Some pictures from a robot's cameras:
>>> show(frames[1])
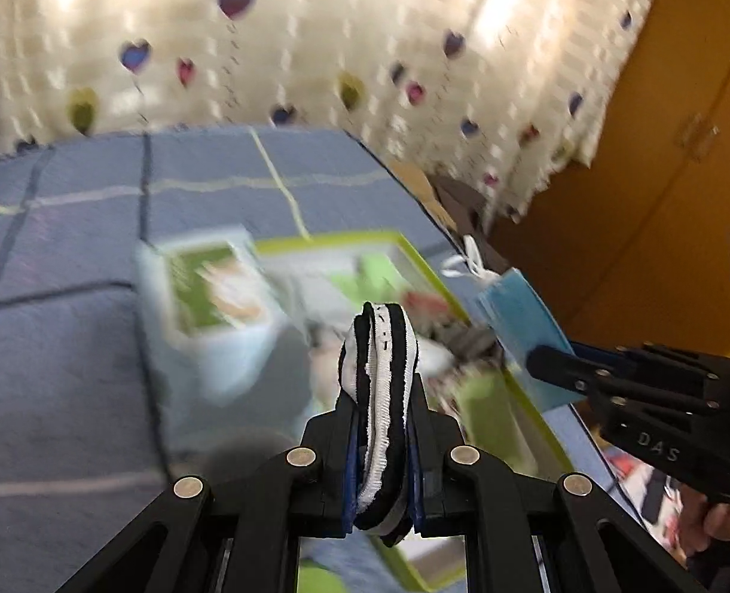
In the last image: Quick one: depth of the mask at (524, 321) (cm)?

19.4

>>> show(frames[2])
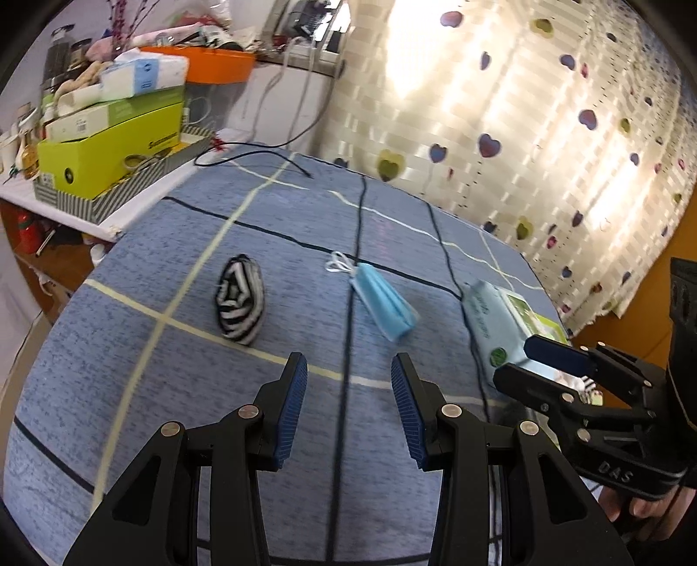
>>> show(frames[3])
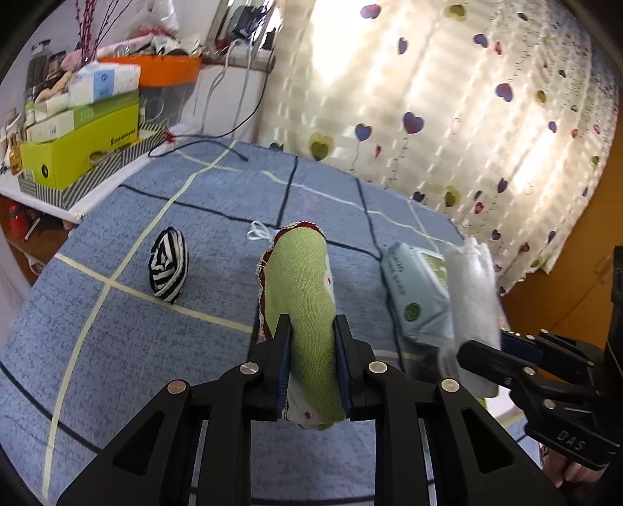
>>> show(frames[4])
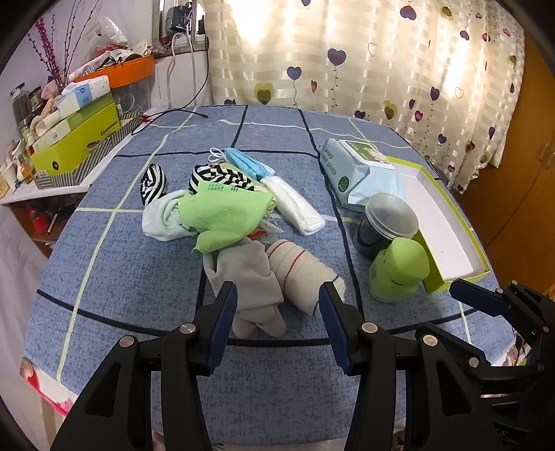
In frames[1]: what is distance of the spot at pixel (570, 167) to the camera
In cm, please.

85.7

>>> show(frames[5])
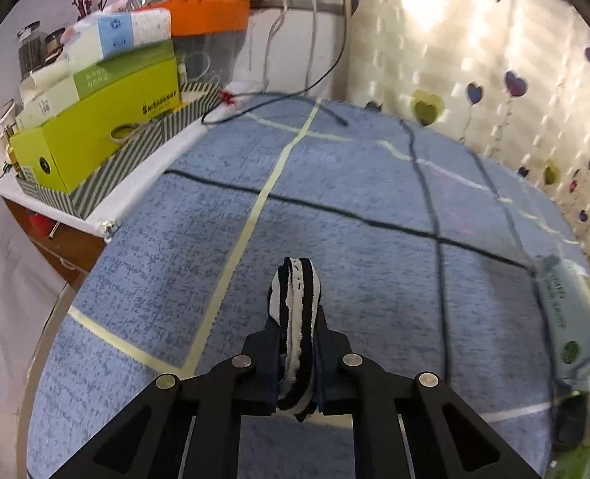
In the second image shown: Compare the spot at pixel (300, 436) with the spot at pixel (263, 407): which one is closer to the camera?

spot at pixel (263, 407)

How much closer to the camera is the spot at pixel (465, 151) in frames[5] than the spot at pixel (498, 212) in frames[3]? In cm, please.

36.1

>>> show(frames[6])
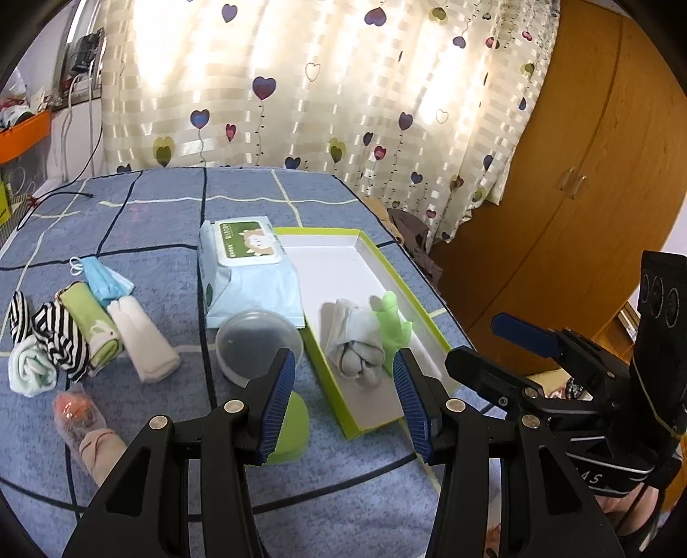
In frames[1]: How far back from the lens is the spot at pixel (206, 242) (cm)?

24.0

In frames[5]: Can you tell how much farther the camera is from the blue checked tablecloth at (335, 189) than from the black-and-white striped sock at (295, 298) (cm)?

12.1

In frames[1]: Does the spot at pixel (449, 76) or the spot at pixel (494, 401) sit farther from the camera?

spot at pixel (449, 76)

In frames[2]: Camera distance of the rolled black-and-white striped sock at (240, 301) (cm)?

20.5

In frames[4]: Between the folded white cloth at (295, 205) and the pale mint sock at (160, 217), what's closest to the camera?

pale mint sock

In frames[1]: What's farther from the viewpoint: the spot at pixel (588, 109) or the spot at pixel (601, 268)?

spot at pixel (601, 268)

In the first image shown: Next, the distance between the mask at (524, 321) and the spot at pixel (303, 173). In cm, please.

36.5

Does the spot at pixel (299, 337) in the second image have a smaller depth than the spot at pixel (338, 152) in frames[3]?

Yes

